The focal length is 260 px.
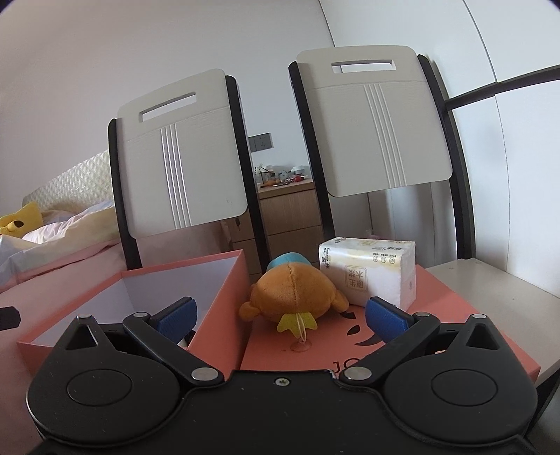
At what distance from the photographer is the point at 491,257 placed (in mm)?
407

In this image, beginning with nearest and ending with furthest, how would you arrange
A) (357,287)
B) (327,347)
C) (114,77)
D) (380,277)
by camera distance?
1. (327,347)
2. (380,277)
3. (357,287)
4. (114,77)

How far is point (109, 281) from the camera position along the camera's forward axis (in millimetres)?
442

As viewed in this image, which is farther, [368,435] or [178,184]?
[178,184]

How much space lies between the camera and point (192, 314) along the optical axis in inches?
4.56

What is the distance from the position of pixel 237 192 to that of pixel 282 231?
0.489m

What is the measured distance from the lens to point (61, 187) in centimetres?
124.9

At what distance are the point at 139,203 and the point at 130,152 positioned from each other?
12.1 cm

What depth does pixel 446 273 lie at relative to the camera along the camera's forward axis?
432 mm

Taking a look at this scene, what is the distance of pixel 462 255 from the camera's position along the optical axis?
1.573ft

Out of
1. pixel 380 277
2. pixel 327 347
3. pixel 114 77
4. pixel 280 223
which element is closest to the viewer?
pixel 327 347

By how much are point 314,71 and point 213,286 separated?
47.8cm

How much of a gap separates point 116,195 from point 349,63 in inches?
23.11

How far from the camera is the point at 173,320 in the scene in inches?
3.89

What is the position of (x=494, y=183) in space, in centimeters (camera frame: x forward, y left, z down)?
(36.7, -39.4, -9.6)

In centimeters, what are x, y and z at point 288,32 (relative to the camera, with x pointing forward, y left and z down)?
(112.7, -2.5, -112.1)

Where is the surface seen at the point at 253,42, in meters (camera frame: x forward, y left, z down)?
(1.145, 0.167, -1.060)

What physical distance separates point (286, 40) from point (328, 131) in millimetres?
1099

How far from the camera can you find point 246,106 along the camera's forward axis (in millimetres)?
1233

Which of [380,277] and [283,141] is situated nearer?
[380,277]

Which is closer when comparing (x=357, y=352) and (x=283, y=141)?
(x=357, y=352)

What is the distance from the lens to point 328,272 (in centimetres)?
36.3

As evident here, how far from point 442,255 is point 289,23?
4.562 feet
